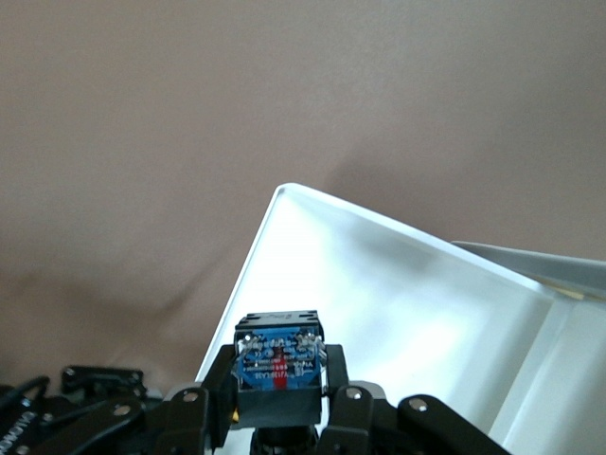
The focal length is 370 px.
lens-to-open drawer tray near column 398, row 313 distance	10 in
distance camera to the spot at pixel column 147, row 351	13 in
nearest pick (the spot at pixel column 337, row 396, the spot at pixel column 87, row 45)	the spot at pixel column 337, row 396
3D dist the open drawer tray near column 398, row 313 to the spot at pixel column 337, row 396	6 in
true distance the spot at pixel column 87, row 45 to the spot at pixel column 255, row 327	12 in
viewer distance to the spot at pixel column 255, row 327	6 in
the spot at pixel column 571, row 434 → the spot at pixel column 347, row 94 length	11 in
